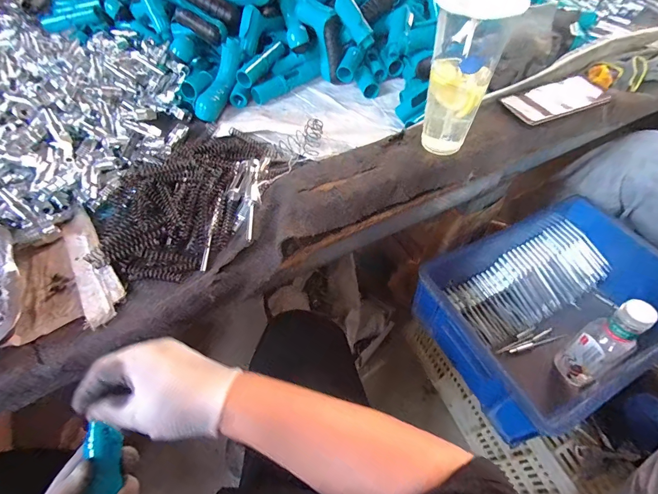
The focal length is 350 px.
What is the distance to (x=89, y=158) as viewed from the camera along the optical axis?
20.79 inches

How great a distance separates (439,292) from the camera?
2.022 ft

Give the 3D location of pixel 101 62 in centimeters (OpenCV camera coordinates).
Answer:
(-39.7, -32.2, 61.2)

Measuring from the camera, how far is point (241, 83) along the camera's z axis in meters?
0.609

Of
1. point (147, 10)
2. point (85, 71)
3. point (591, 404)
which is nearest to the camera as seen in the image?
point (591, 404)

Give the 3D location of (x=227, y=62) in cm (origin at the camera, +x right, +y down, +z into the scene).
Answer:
(-17.4, -31.5, 60.0)

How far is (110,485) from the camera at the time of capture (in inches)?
12.70

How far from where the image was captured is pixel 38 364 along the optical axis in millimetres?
370

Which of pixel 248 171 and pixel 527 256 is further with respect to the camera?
pixel 527 256

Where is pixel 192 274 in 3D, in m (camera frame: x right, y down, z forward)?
(-0.164, 0.033, 0.419)

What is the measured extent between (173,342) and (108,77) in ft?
1.734

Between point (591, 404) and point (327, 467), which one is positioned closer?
point (327, 467)

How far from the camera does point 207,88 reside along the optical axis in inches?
23.32

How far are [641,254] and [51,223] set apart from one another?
99.5 cm

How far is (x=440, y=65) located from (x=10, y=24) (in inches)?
35.47

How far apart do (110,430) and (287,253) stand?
257mm

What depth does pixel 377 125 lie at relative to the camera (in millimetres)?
592

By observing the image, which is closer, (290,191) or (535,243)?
(290,191)

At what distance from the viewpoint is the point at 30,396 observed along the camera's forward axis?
381 mm

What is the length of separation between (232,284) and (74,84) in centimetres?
46.8

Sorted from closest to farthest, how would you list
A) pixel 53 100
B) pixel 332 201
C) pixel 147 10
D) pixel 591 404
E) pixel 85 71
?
pixel 332 201
pixel 591 404
pixel 53 100
pixel 85 71
pixel 147 10

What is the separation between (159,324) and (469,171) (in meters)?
0.446

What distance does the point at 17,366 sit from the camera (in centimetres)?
36.3
